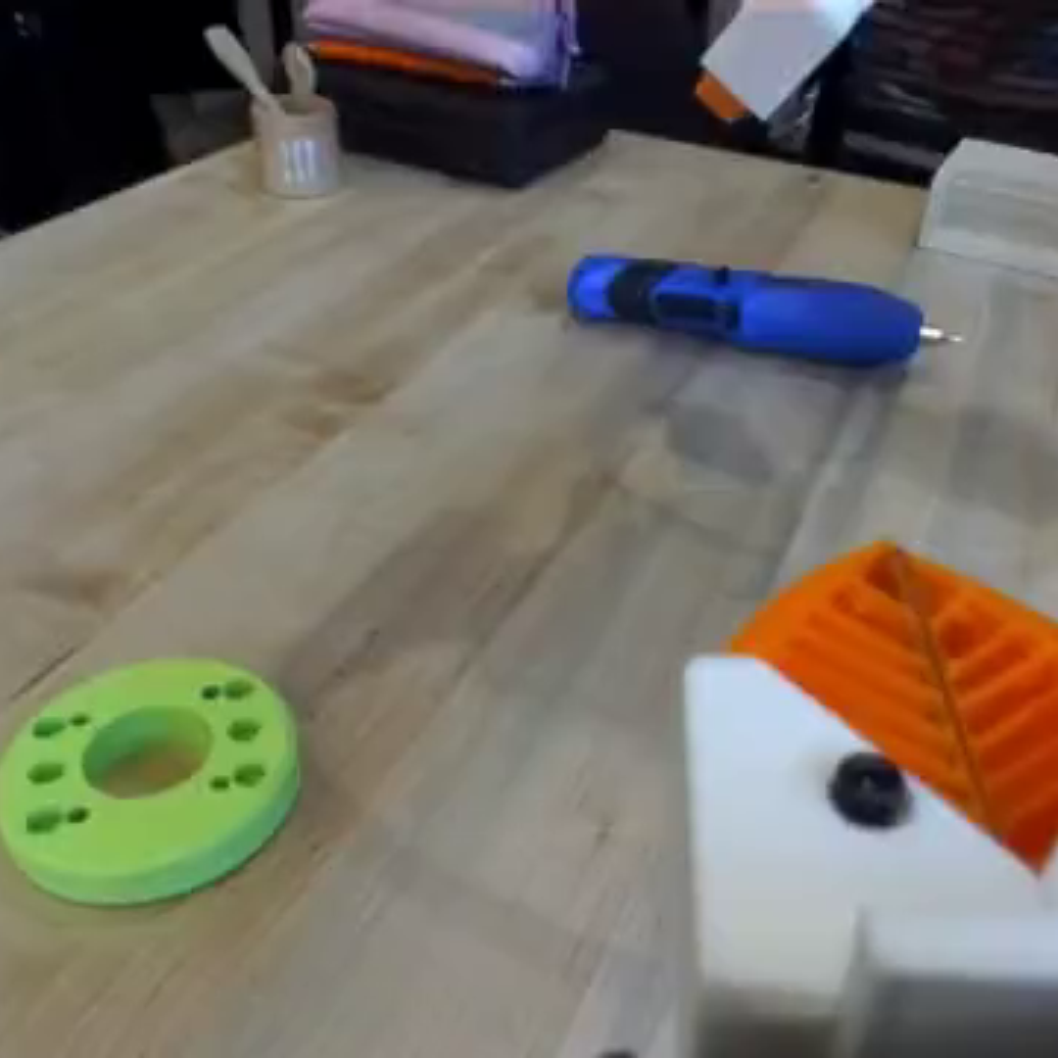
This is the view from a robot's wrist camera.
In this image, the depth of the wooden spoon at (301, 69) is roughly seventy-six centimetres.
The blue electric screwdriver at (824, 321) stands four centimetres high.
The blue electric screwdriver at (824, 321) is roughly four centimetres across.
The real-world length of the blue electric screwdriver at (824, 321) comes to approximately twenty-three centimetres.
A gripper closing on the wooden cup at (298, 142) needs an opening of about five centimetres.
